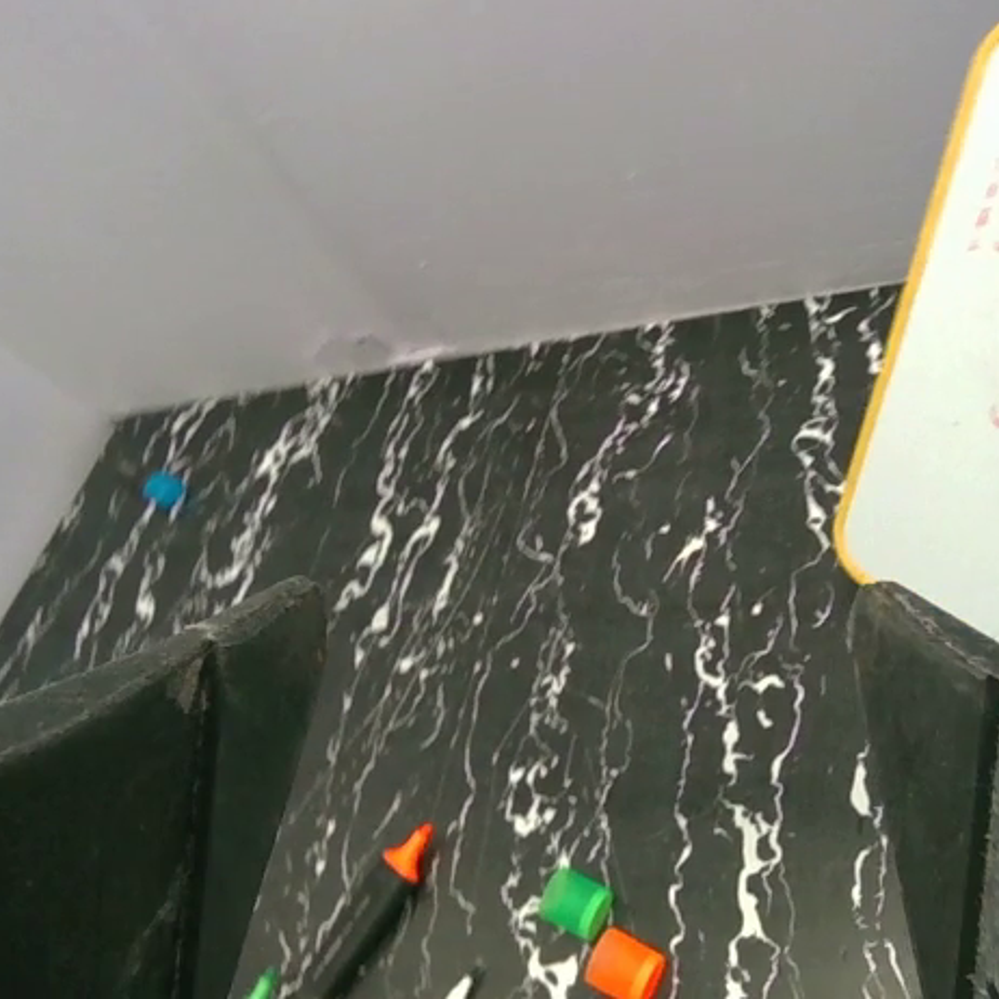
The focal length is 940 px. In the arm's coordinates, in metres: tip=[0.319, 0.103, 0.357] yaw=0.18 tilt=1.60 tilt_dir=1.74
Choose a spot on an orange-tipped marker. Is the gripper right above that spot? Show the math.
Orange-tipped marker: at (385, 889)
Spot straight below the gripper: below the picture
Offset right in the picture ≈ -0.269 m
Offset up in the picture ≈ 0.089 m
Picture right, in the arm's axes = (cos(yaw), sin(yaw)) = (cos(0.18), sin(0.18)) = (0.984, 0.179)
Picture up, in the arm's axes = (-sin(yaw), cos(yaw)) = (-0.179, 0.984)
Move = offset right · picture right + offset up · picture up = -0.269 · (0.984, 0.179) + 0.089 · (-0.179, 0.984) = (-0.281, 0.039) m
New position = tip + move = (0.319, 0.103) + (-0.281, 0.039) = (0.038, 0.142) m
Length of the move = √((-0.281)² + 0.039²) = 0.284 m
Lined up (within 0.02 m)? 0.284 ≥ 0.02, so no
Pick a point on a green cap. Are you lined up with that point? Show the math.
Green cap: at (576, 900)
Spot straight below the gripper: below the picture
Offset right in the picture ≈ -0.157 m
Offset up in the picture ≈ 0.069 m
Picture right, in the arm's axes = (cos(yaw), sin(yaw)) = (cos(0.18), sin(0.18)) = (0.984, 0.179)
Picture up, in the arm's axes = (-sin(yaw), cos(yaw)) = (-0.179, 0.984)
Move = offset right · picture right + offset up · picture up = -0.157 · (0.984, 0.179) + 0.069 · (-0.179, 0.984) = (-0.167, 0.040) m
New position = tip + move = (0.319, 0.103) + (-0.167, 0.040) = (0.152, 0.143) m
Length of the move = √((-0.167)² + 0.040²) = 0.172 m
Lined up (within 0.02 m)? 0.172 ≥ 0.02, so no
